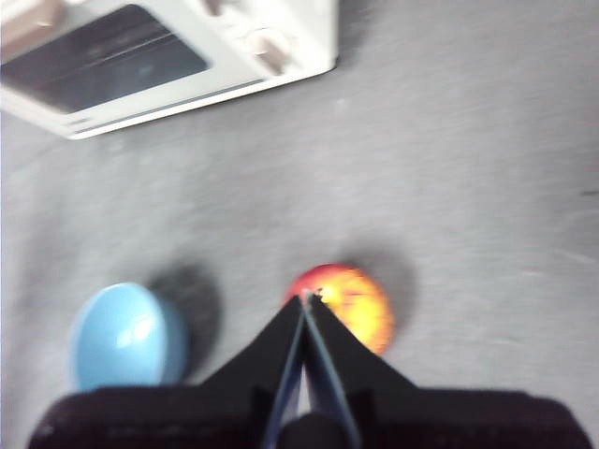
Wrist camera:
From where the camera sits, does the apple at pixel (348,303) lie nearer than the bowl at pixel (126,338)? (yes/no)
yes
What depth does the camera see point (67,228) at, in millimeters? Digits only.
552
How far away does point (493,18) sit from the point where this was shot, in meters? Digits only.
0.346
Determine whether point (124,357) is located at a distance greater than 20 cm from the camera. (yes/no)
yes
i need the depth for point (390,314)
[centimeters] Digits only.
32.5
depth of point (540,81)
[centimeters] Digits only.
31.5
